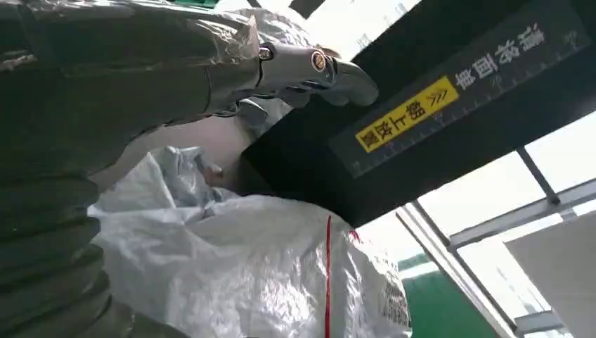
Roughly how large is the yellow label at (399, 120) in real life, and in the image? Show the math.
True span ≈ 8.5 cm
Edges: (362, 145), (452, 86)
Apparent span = √((452 - 362)² + (145 - 86)²) = 108 px
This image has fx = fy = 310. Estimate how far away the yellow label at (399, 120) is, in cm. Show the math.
Distance = focal length × true span / apparent span = 310 × 8.5 / 108 = 24.4 cm
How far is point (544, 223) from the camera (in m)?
1.654
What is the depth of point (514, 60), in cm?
21.1
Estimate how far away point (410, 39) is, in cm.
22.7
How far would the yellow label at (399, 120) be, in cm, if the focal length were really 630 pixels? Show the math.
Distance = focal length × true span / apparent span = 630 × 8.5 / 108 = 49.6 cm
